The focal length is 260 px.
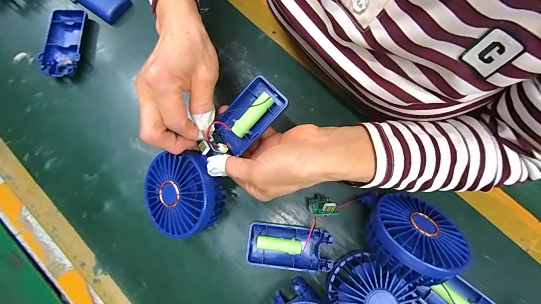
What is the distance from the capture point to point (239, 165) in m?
0.22

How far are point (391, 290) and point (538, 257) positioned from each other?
0.19 metres

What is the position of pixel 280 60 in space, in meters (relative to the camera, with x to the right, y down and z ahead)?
(0.013, -0.121, 0.342)

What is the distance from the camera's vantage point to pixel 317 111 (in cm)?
32.5

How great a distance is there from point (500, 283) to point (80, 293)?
465 millimetres

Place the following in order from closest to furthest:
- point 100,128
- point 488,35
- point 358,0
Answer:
point 488,35
point 358,0
point 100,128

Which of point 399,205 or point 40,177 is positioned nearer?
point 399,205

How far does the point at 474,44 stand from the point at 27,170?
0.46 m

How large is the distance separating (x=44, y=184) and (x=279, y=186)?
292mm

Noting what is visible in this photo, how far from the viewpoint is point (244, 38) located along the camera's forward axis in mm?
345

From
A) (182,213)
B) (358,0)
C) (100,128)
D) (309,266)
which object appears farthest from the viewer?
(100,128)

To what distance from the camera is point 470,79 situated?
0.587ft

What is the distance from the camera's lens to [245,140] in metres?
0.25

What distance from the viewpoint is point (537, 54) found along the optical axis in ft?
0.50

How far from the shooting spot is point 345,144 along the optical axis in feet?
0.71

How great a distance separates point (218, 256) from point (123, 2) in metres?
0.35

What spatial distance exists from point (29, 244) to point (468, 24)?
45.6cm

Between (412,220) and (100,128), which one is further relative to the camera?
(100,128)

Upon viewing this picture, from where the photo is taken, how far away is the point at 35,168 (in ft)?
1.02

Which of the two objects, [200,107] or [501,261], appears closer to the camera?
[200,107]

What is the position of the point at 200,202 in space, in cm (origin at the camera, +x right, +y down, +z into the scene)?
(-6.4, 4.6, 23.5)

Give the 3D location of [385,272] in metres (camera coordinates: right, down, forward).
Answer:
(0.110, 0.116, 0.248)

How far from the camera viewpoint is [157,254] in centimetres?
29.2
